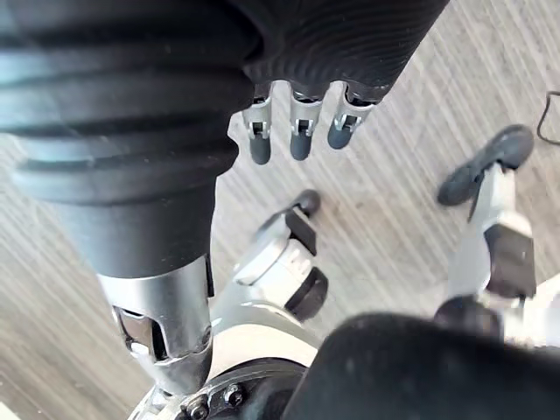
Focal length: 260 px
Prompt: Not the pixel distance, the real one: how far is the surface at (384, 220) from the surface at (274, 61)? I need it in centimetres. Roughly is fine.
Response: Around 55 cm, point to point.

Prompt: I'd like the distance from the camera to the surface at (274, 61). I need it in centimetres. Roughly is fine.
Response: 7 cm or so.

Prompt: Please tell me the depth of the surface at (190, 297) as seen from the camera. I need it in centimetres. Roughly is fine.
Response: Roughly 8 cm from the viewpoint.

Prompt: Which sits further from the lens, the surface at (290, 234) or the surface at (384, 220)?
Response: The surface at (384, 220) is the farther one.

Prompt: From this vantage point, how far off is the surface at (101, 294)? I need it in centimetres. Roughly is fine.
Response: Somewhere near 63 cm.

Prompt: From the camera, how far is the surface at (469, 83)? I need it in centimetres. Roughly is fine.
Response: The camera is 49 cm from the surface at (469, 83).

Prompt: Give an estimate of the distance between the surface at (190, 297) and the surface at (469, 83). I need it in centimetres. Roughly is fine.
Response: About 63 cm, straight-line.

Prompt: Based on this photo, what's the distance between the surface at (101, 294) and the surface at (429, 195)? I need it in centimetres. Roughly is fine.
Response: The distance is about 77 cm.

